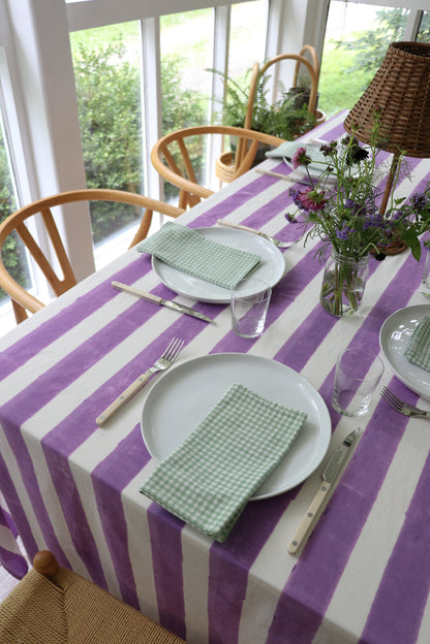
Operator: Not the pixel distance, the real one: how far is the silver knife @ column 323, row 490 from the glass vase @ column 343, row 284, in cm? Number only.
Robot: 39.9
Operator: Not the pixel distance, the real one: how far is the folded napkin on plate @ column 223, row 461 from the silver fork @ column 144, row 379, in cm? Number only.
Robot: 18.9
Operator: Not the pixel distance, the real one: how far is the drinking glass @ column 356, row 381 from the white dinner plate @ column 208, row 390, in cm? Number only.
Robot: 21.0
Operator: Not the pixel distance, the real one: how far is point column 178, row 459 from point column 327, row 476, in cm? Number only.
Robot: 19.4
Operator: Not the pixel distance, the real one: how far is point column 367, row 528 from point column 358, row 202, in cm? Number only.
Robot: 48.7
